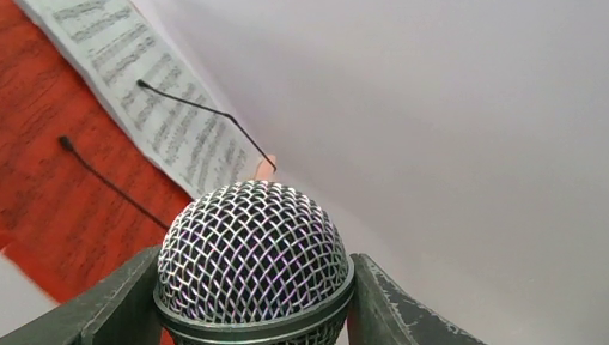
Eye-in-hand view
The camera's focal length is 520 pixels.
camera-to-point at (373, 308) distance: 4.2 inches
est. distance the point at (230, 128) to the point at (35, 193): 13.5 inches
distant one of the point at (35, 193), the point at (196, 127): The point at (196, 127)
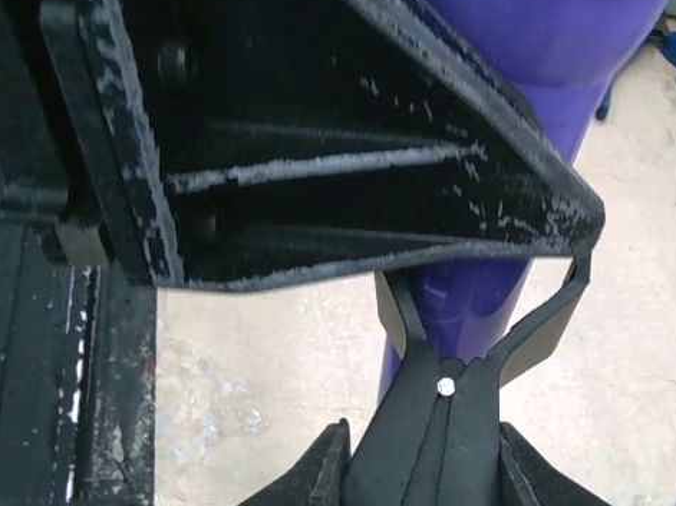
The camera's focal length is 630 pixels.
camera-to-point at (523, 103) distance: 4.1 inches
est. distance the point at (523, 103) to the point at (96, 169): 2.7 inches
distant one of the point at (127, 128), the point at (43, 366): The point at (43, 366)
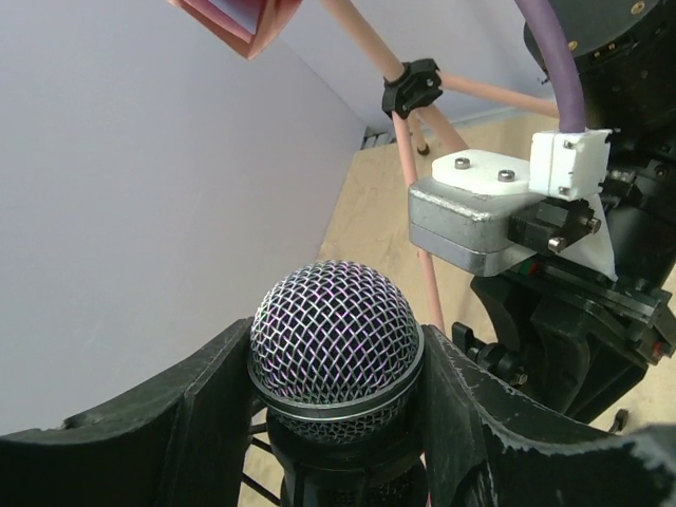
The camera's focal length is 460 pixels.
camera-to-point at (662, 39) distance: 5.9 inches
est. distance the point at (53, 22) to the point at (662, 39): 24.8 inches
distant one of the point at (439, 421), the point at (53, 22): The point at (53, 22)
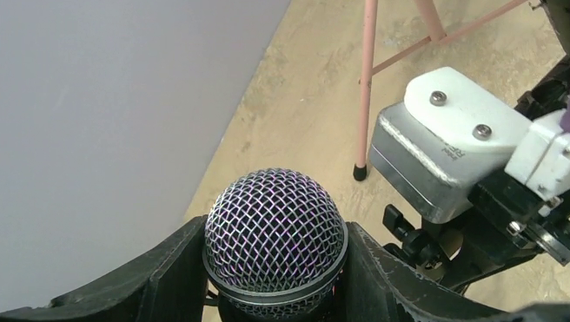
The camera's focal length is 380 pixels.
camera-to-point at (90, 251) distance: 24.9 inches
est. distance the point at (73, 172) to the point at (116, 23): 9.1 inches
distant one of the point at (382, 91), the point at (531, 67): The point at (382, 91)
